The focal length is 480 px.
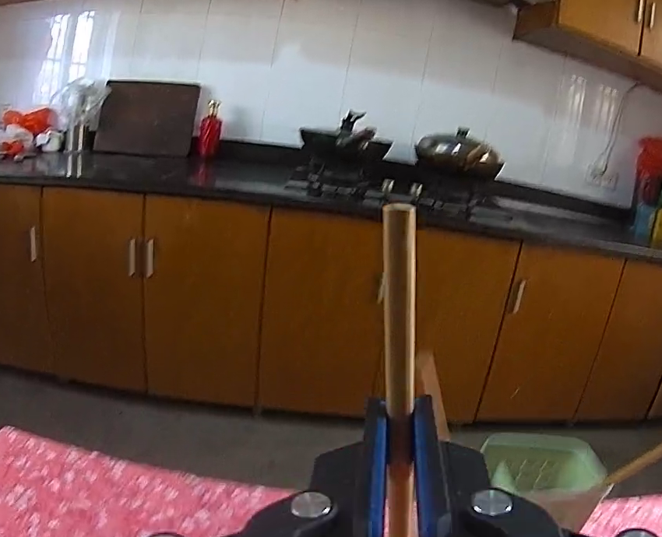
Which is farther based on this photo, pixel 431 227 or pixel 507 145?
pixel 507 145

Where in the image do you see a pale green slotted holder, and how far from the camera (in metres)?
(542,461), 0.322 metres

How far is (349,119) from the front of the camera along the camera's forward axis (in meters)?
1.478

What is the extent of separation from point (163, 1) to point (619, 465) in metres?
2.502

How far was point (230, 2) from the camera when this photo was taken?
1.654m

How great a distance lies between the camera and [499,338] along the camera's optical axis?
4.799ft

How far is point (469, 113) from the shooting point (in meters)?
1.790

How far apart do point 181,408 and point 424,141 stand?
1.228m

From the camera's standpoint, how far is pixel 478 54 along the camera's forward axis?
5.648 feet

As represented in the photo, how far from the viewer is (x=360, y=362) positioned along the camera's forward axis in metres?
1.478

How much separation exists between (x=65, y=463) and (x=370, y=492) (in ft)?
1.523

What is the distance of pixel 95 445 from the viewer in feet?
4.164

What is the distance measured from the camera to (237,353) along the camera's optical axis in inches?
57.48

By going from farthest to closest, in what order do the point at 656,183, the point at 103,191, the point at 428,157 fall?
the point at 656,183 > the point at 428,157 > the point at 103,191

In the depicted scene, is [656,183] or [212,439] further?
[656,183]

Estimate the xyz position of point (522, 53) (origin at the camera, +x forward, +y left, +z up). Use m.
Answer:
(1.716, -0.758, 0.902)

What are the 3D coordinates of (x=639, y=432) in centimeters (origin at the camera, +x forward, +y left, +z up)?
(160.3, -126.8, -68.0)

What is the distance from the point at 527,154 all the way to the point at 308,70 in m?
0.954
